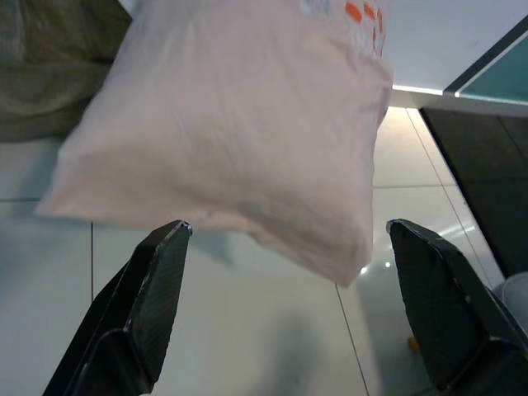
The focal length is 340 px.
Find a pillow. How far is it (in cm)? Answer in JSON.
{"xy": [240, 124], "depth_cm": 36.4}
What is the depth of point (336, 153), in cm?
41.3
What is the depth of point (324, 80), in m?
0.407
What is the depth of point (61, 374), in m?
0.061
